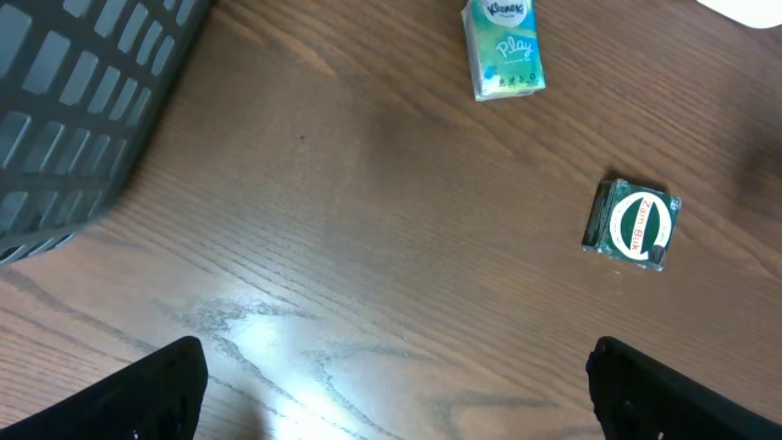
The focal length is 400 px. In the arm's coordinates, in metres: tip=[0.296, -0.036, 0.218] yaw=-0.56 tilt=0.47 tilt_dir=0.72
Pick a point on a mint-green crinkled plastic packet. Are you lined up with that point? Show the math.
Mint-green crinkled plastic packet: at (504, 49)
Spot straight below the gripper: (351, 259)
Error right in the picture ≈ 0.111 m
Error up in the picture ≈ 0.163 m
Picture right, in the arm's axes = (cos(yaw), sin(yaw)) = (cos(-0.56), sin(-0.56)) = (0.847, -0.531)
Picture up, in the arm's axes = (-sin(yaw), cos(yaw)) = (0.531, 0.847)
Move = error right × picture right + error up × picture up = 0.111 × (0.847, -0.531) + 0.163 × (0.531, 0.847) = (0.181, 0.079) m
Goal = tip + move = (0.296, -0.036) + (0.181, 0.079) = (0.477, 0.043) m
Distance to move = √(0.181² + 0.079²) = 0.197 m
Lined up (within 0.02 m)? 0.197 ≥ 0.02, so no
